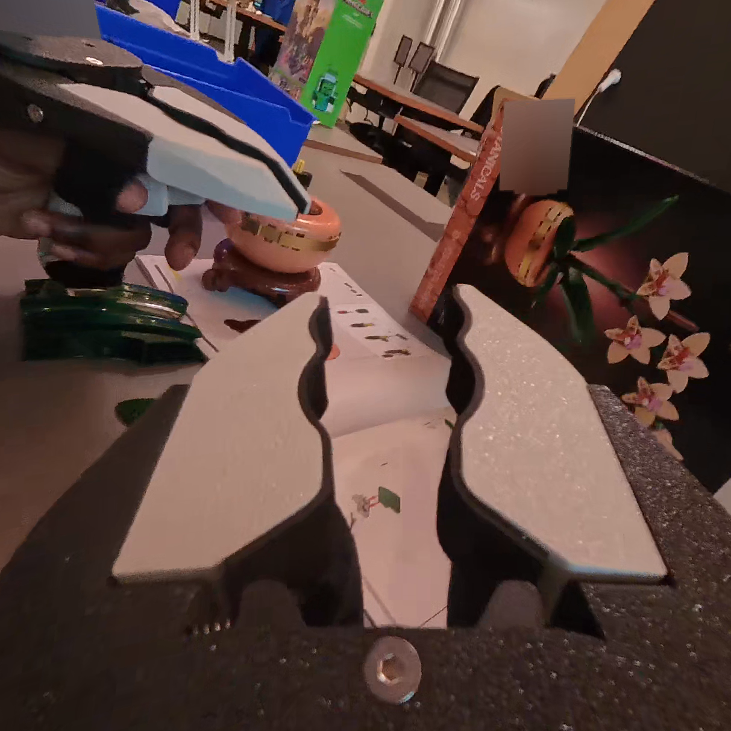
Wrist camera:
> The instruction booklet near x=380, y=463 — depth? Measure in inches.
Roughly 10.4 in from the viewpoint.
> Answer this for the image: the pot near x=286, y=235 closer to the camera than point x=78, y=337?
no
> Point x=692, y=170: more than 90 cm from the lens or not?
no
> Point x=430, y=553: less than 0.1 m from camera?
no
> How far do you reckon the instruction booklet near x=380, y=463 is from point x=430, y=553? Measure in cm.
My estimate is 5.4 cm.
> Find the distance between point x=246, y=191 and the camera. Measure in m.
Roughly 0.187 m from the viewpoint.
